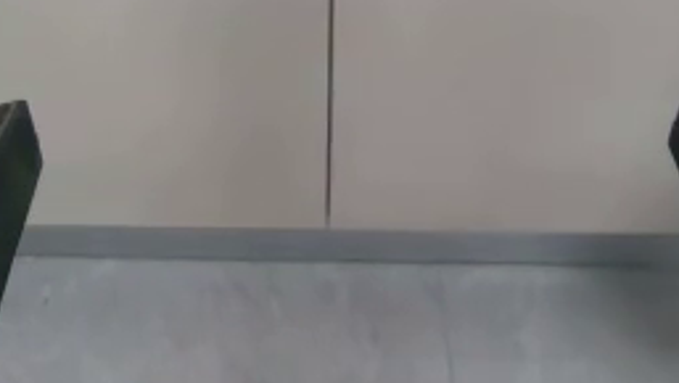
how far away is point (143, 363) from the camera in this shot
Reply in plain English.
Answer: Relative to the camera, point (143, 363) sits at a depth of 87.9 cm.
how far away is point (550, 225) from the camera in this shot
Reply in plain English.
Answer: Relative to the camera, point (550, 225) sits at a depth of 85.6 cm.
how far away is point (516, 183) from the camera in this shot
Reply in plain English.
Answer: Relative to the camera, point (516, 183) sits at a depth of 81.0 cm.
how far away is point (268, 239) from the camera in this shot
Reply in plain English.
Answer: Relative to the camera, point (268, 239) sits at a depth of 94.5 cm.
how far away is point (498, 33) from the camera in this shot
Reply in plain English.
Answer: Relative to the camera, point (498, 33) sits at a depth of 67.5 cm.
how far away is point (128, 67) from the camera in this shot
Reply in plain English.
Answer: Relative to the camera, point (128, 67) sits at a depth of 69.3 cm.
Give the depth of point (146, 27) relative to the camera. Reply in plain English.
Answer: The camera depth at point (146, 27) is 66.4 cm.
